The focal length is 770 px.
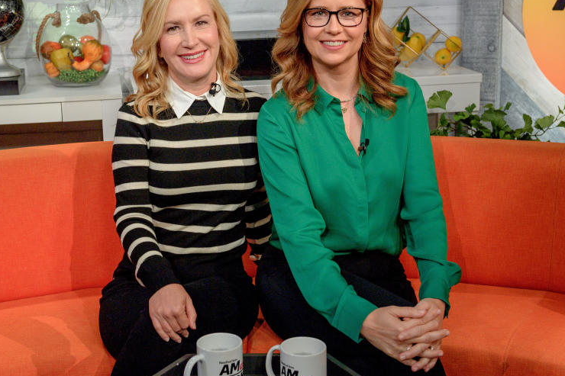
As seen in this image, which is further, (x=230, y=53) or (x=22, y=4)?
(x=22, y=4)

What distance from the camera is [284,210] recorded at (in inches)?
74.0

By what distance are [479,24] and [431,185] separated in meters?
1.87

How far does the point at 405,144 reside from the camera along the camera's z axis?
1963 millimetres

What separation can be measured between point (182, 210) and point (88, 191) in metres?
0.40

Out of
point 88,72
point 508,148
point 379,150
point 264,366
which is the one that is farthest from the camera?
point 88,72

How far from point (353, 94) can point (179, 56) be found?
1.52ft

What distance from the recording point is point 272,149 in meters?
1.93

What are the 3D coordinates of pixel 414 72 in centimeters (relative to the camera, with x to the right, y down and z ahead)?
(59, -52, 344)

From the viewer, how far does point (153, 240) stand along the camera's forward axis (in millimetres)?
1892

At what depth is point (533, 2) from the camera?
11.3 ft

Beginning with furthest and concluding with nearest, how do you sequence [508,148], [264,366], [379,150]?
[508,148]
[379,150]
[264,366]

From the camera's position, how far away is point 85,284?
7.53ft

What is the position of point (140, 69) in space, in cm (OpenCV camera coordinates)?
(-37, -31, 199)

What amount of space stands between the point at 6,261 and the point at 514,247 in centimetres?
148

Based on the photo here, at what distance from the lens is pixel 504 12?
140 inches

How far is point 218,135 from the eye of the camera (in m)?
2.02

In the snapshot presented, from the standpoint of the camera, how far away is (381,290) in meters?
1.83

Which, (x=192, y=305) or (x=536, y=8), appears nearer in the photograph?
(x=192, y=305)

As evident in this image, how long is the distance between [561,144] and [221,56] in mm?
1049

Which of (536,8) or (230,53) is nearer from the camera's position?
(230,53)

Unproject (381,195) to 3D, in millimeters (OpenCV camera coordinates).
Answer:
(250, 19, 1941)

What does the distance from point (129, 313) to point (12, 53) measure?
199cm
